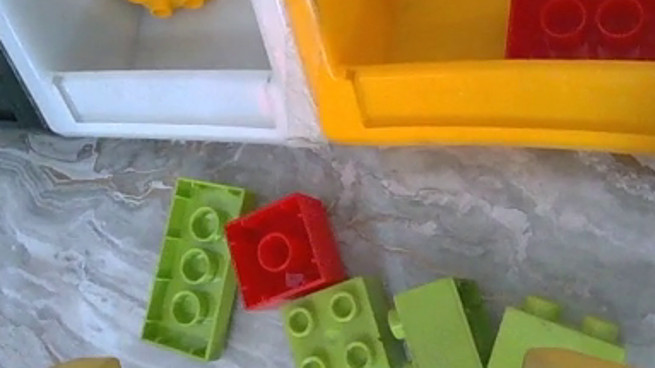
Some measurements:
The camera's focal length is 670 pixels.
Q1. How about the red lego near (283, 250), does it exceed 2 centimetres across? Answer in JSON.
A1. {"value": true}

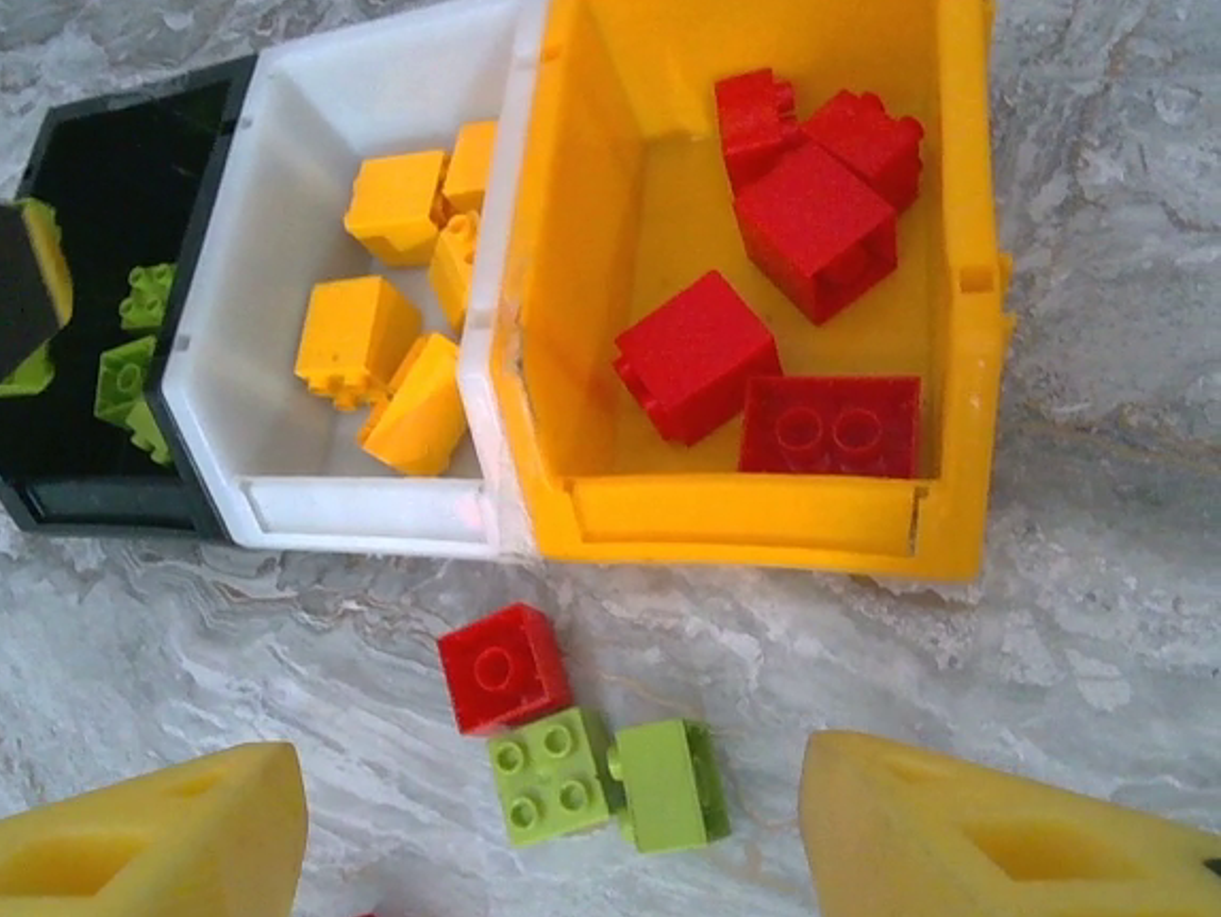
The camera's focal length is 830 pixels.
Q2. How about the single red brick near (507, 669), does it exceed 2 centimetres across? Answer in JSON.
A2. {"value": true}

